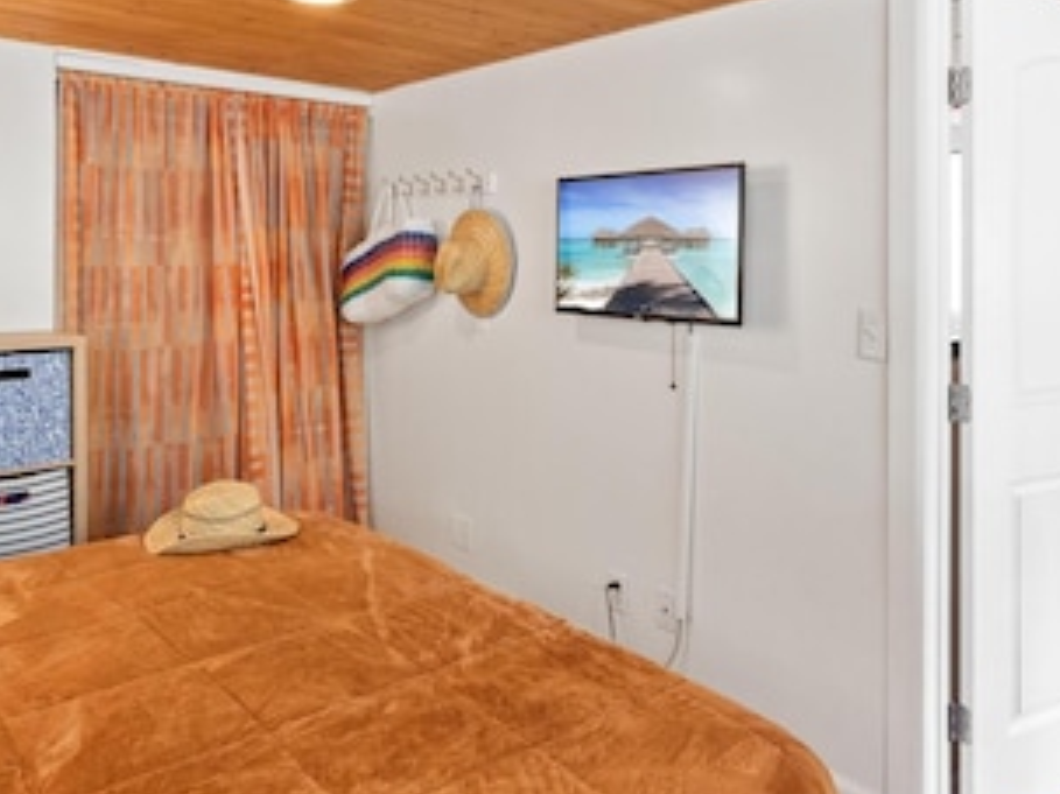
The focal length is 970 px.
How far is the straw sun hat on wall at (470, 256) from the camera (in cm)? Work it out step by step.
Endpoints: (475, 207), (476, 317)
Physical size ≈ 40.0 cm
Apparent size = sqrt((476 - 475)^2 + (317 - 207)^2) = 110 px
Distance = focal length * physical size / apparent size = 970 * 40.0 / 110 = 352.7 cm
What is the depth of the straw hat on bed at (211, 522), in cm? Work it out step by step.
Endpoints: (142, 543), (299, 522)
Physical size ≈ 38.8 cm
Apparent size = sqrt((299 - 142)^2 + (543 - 522)^2) = 158 px
Distance = focal length * physical size / apparent size = 970 * 38.8 / 158 = 238.2 cm
